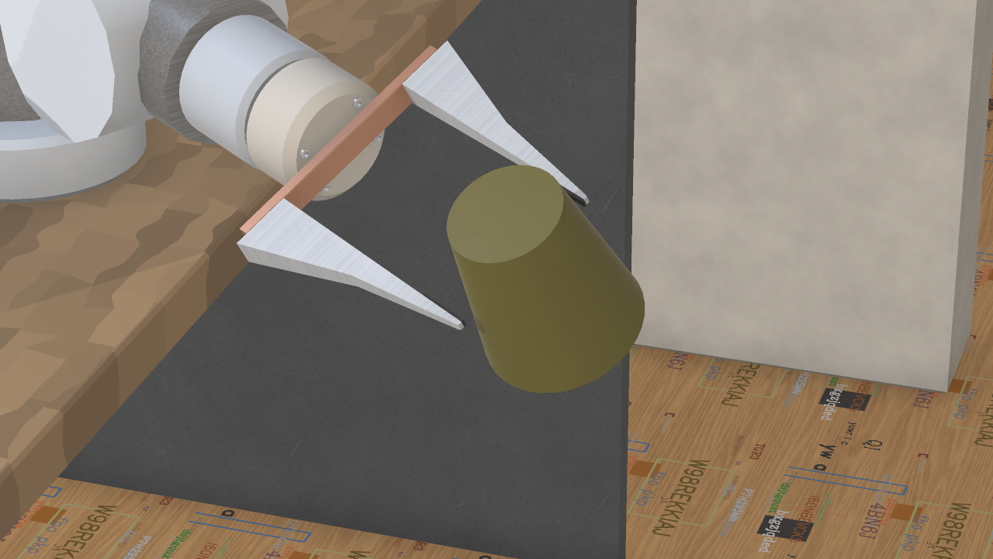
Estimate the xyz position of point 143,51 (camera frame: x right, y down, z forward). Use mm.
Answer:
(-165, -106, 1408)

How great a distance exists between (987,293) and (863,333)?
0.22m

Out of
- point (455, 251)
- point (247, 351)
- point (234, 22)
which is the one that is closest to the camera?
point (455, 251)

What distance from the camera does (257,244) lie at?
1336 mm

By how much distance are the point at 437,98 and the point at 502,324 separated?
138 millimetres

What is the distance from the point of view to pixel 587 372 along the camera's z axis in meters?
1.28

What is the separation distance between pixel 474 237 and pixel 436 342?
1.07m

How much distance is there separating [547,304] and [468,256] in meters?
0.04

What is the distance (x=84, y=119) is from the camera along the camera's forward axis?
4.708ft

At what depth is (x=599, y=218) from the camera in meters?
2.22

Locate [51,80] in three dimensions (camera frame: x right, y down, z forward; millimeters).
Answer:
(-214, -96, 1447)

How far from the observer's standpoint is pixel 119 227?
4.916 ft

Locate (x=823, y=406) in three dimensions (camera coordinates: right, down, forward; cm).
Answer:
(28.2, 10.9, 259.5)

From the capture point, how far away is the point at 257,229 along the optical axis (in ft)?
4.40

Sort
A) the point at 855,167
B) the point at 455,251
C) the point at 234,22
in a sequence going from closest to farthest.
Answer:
1. the point at 455,251
2. the point at 234,22
3. the point at 855,167

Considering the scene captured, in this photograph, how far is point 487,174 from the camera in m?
1.27

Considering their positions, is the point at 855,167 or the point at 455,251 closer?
the point at 455,251

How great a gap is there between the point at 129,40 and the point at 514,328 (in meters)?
0.26

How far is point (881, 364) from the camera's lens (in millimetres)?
2617

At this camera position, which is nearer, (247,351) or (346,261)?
(346,261)

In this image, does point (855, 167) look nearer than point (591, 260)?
No

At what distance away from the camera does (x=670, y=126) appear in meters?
2.58

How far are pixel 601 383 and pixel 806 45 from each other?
0.40m
